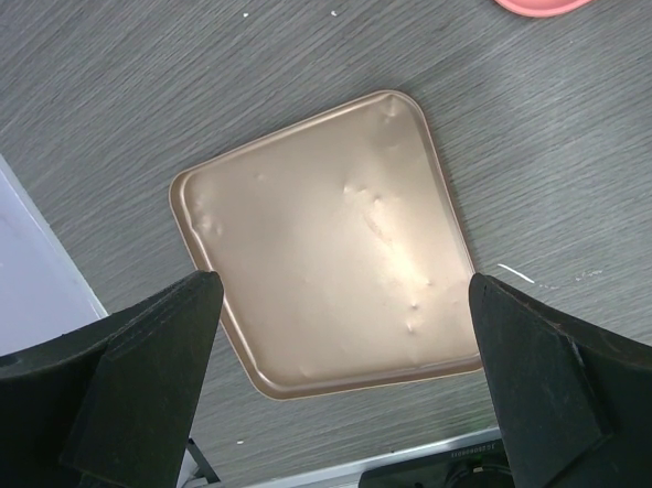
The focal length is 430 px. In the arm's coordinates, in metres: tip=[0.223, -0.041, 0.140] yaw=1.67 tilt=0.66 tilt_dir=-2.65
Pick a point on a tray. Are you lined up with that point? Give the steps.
Tray: at (324, 224)
Going straight down, the gripper lands at: (403, 201)
Offset right in the picture ≈ -0.052 m
Offset up in the picture ≈ -0.018 m
Picture right, in the arm's axes = (cos(yaw), sin(yaw)) = (cos(1.67), sin(1.67)) = (-0.099, 0.995)
Picture up, in the arm's axes = (-sin(yaw), cos(yaw)) = (-0.995, -0.099)
Move = offset right · picture right + offset up · picture up = -0.052 · (-0.099, 0.995) + (-0.018) · (-0.995, -0.099) = (0.023, -0.050) m
Target = tip + move = (0.223, -0.041) + (0.023, -0.050) = (0.246, -0.091) m
Distance to move = √(0.023² + (-0.050)²) = 0.055 m
Lined up (within 0.02 m)? 0.055 ≥ 0.02, so no
